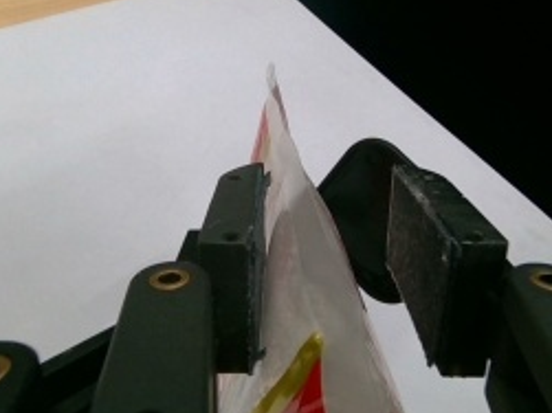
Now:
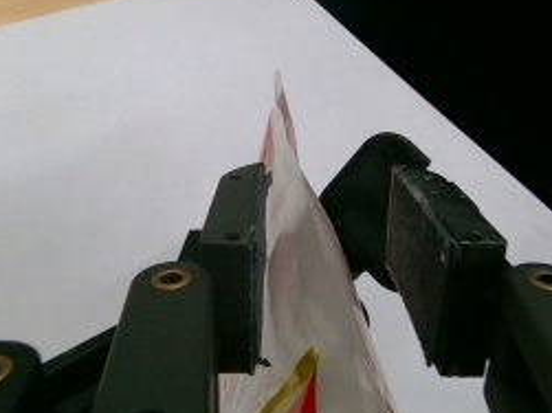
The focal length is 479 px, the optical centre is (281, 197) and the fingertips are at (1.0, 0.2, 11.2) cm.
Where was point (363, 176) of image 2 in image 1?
[348, 183]
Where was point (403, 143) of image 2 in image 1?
[389, 150]
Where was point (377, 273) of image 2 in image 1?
[364, 283]
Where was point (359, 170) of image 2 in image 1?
[344, 176]
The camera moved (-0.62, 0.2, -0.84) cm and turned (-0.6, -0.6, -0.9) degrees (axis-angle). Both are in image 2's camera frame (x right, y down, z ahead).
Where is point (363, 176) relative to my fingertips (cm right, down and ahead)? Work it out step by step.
Match in image 1: (348, 183)
Lens distortion: small
With the camera's turn undone = (348, 183) rotated by (0.6, 0.6, 0.9) degrees = (353, 179)
Parallax in x = 353 - 363 = -10 px
Pixels from centre = 353 - 281 = 72 px
Depth = (focal length · move right - pixels from centre · move ahead) / parallax = (479 · (-0.62) - 72 · (-0.84)) / (-10) = (-296.98 - (-60.48)) / (-10) = -236.5 / (-10) = 23.6 cm
Right of the camera = (x - centre x) · depth / focal length = (363 - 281) · 23.6 / 479 = 4.0 cm
Down from the camera = (y - centre y) · depth / focal length = (176 - 197) · 23.6 / 479 = -1.0 cm
From the fingertips = (right, down, depth) - fingertips = (4.0, -1.0, 23.6) - (1.0, 0.2, 11.2) = (3.0, -1.2, 12.4) cm
Would the fingertips close on that exact spot? no
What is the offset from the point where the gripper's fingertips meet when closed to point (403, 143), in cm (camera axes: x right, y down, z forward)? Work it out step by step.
Match in image 1: (389, 150)
Lens distortion: small
With the camera's turn undone = (389, 150) rotated by (0.6, 0.6, 0.9) degrees = (395, 147)
Parallax in x = 395 - 403 = -8 px, too small to triangulate
Depth ≈ 22.7 cm
Right of the camera = (x - centre x) · depth / focal length = (403 - 281) · 22.7 / 479 = 5.8 cm
Down from the camera = (y - centre y) · depth / focal length = (143 - 197) · 22.7 / 479 = -2.6 cm
From the fingertips = (right, down, depth) - fingertips = (5.8, -2.6, 22.7) - (1.0, 0.2, 11.2) = (4.8, -2.8, 11.5) cm
Would the fingertips close on that exact spot? no
